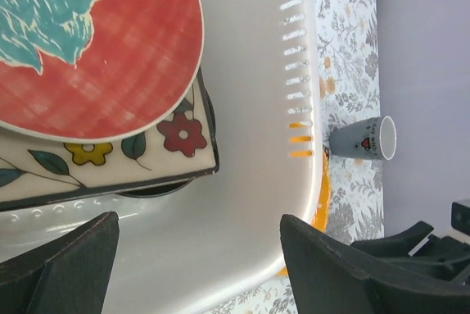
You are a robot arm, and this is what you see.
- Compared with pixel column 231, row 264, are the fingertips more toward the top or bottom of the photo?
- Top
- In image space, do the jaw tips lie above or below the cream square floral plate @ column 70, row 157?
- Below
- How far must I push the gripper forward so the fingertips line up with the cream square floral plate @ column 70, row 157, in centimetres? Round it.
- About 7 centimetres
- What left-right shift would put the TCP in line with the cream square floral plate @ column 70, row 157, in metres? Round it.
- 0.09 metres left
